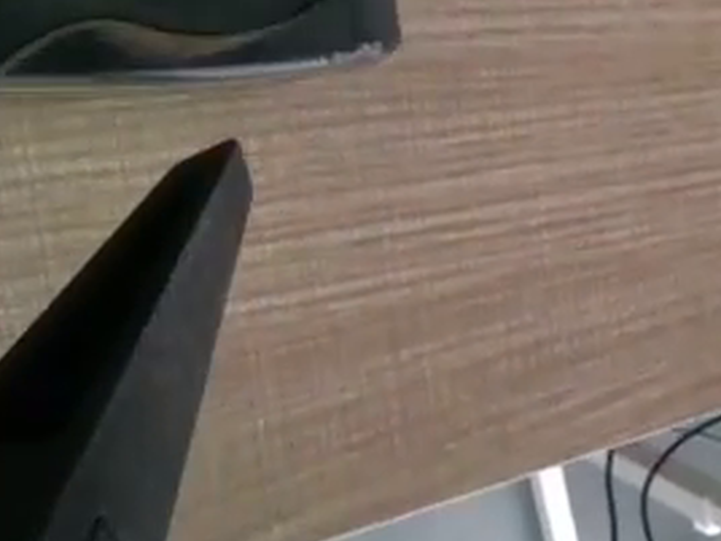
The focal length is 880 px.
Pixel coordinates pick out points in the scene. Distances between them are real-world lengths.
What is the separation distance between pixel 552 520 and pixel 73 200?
1.093 metres

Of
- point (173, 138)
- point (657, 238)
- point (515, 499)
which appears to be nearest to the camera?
point (173, 138)

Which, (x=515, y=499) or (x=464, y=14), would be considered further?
(x=515, y=499)

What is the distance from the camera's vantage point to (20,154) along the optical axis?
7.60 inches

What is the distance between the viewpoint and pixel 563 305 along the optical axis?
242 millimetres

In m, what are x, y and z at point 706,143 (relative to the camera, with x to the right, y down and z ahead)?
(0.104, -0.038, 0.250)

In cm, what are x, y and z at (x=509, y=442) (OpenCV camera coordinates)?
(4.2, 4.7, 24.3)

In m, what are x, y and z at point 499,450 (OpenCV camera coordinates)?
(0.039, 0.049, 0.243)

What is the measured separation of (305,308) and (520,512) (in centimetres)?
104.5

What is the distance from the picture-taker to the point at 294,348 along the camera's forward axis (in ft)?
0.716

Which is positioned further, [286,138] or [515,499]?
[515,499]

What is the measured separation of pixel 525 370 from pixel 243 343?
7.8cm

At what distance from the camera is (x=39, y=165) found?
0.638 ft

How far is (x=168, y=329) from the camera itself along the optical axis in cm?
9.6

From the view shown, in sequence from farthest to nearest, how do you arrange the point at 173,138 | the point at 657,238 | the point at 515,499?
1. the point at 515,499
2. the point at 657,238
3. the point at 173,138

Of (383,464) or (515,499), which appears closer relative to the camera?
(383,464)

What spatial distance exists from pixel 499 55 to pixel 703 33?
7.0 centimetres

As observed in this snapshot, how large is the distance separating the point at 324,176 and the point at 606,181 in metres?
0.082

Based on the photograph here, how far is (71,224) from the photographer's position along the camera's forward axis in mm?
198

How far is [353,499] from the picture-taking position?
0.754ft

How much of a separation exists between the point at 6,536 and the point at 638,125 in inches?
8.25

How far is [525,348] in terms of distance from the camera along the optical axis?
240 millimetres

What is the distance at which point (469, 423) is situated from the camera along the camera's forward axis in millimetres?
238
